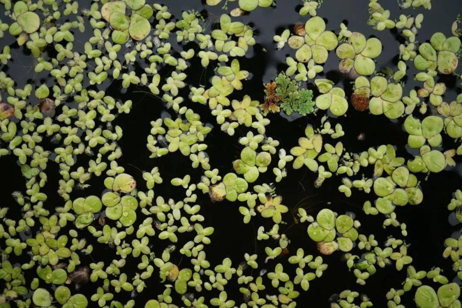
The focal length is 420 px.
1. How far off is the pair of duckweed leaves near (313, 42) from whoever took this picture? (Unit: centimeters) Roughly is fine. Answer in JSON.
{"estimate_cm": 12}
